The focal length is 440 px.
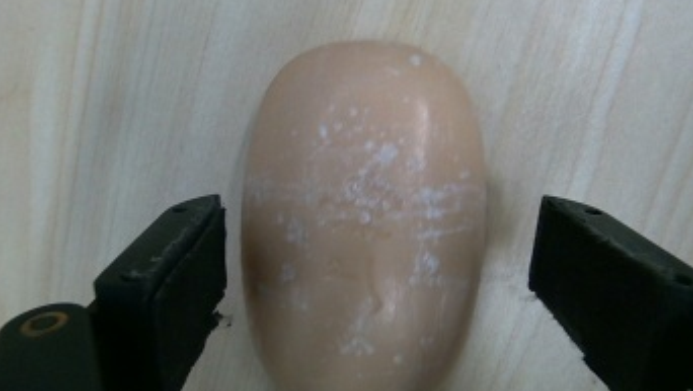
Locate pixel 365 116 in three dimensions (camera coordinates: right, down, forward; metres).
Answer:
(0.004, -0.017, 0.093)

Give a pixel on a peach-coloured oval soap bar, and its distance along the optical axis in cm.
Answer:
(363, 219), 9.5 cm

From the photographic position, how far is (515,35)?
0.116m

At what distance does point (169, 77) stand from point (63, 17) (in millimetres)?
34

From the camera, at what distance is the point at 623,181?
0.118 m

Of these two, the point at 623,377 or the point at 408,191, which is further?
the point at 408,191

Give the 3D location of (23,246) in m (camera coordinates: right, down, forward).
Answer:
(-0.097, 0.015, 0.130)

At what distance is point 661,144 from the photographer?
0.117m

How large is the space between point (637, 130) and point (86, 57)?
15.2 centimetres

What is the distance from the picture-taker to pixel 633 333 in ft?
0.228

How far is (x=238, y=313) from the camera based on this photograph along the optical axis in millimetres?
128

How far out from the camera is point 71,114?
0.124 metres

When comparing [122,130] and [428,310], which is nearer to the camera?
[428,310]

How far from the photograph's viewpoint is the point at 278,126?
98 millimetres

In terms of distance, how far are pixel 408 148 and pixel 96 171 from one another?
0.091 metres

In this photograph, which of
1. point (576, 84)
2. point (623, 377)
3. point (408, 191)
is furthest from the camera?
point (576, 84)

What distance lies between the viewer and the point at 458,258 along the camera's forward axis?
0.098 m

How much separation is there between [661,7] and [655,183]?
0.045 m
